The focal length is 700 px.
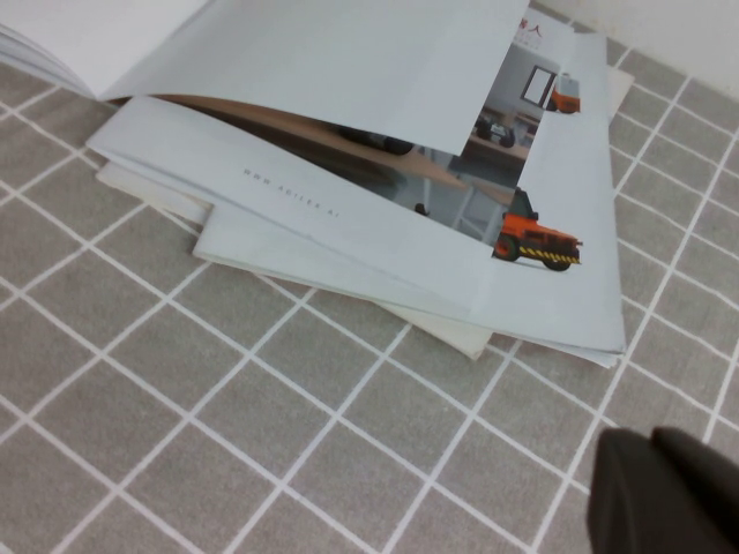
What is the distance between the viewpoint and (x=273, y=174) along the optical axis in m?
0.365

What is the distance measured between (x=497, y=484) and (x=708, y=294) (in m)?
0.182

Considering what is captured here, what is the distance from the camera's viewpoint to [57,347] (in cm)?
30.5

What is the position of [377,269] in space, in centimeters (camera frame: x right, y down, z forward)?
(0.5, -1.1, 34.7)

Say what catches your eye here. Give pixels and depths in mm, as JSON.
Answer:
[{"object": "lifted page", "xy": [345, 59], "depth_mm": 380}]

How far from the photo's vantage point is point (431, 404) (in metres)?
0.320

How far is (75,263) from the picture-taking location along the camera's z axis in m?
0.330

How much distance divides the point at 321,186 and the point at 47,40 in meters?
0.173

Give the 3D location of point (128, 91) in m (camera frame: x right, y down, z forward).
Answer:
(-0.130, -0.110, 0.385)

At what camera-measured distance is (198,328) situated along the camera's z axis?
1.056ft

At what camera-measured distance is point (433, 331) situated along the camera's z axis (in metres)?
0.341

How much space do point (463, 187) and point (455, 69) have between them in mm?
64

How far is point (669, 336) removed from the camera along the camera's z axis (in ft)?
1.217

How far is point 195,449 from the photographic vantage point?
29.0 cm

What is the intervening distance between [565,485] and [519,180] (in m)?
0.181

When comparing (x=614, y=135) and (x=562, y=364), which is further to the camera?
(x=614, y=135)

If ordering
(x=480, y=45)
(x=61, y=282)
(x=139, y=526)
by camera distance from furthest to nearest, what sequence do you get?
(x=480, y=45)
(x=61, y=282)
(x=139, y=526)

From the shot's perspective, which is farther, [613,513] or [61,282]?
[61,282]
